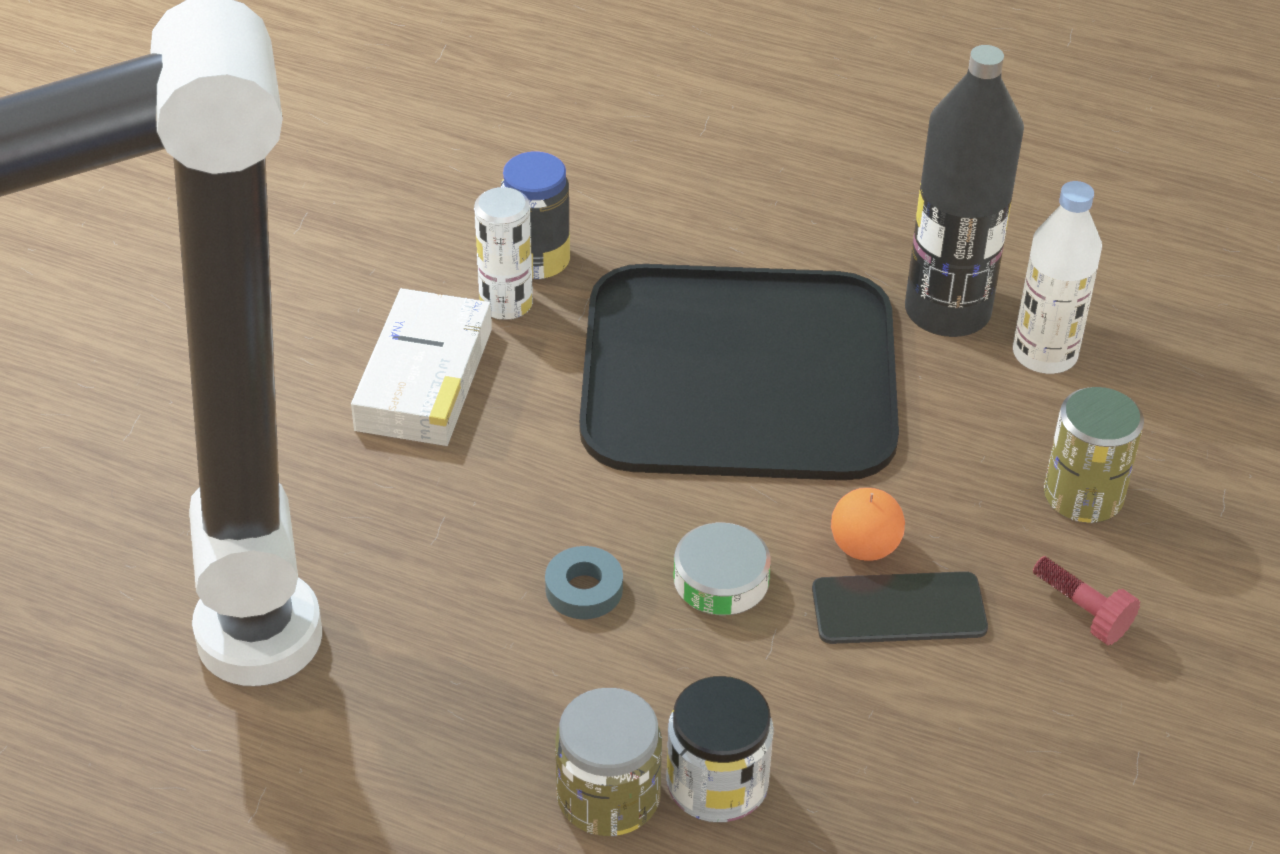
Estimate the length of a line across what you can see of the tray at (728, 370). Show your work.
Real size ≈ 30.3 cm
Endpoints: (584, 365), (895, 377)
Size in pixels = √((895 − 584)² + (377 − 365)²) = 311 px
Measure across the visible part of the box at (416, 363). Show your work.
Real size ≈ 9.9 cm
Endpoints: (375, 348), (470, 384)
Size in pixels = √((470 − 375)² + (384 − 348)²) = 102 px
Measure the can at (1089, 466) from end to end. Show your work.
Real size ≈ 12.4 cm
Endpoints: (1076, 520), (1109, 389)
Size in pixels = √((1109 − 1076)² + (520 − 389)²) = 135 px
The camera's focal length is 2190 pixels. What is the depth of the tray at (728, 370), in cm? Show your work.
Depth = focal length × real size ÷ size in pixels = 2190 × 30.3 ÷ 311 = 213.4 cm
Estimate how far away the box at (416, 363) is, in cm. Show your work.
Depth = focal length × real size ÷ size in pixels = 2190 × 9.9 ÷ 102 = 212.6 cm
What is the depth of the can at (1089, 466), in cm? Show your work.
Depth = focal length × real size ÷ size in pixels = 2190 × 12.4 ÷ 135 = 201.2 cm
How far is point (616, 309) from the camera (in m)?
2.194
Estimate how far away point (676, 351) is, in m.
2.152
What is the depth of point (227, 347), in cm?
161.0
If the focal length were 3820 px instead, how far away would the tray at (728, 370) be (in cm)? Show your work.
Depth = focal length × real size ÷ size in pixels = 3820 × 30.3 ÷ 311 = 372.2 cm
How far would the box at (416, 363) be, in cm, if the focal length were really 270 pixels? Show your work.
Depth = focal length × real size ÷ size in pixels = 270 × 9.9 ÷ 102 = 26.2 cm
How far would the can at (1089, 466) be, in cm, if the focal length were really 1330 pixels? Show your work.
Depth = focal length × real size ÷ size in pixels = 1330 × 12.4 ÷ 135 = 122.2 cm
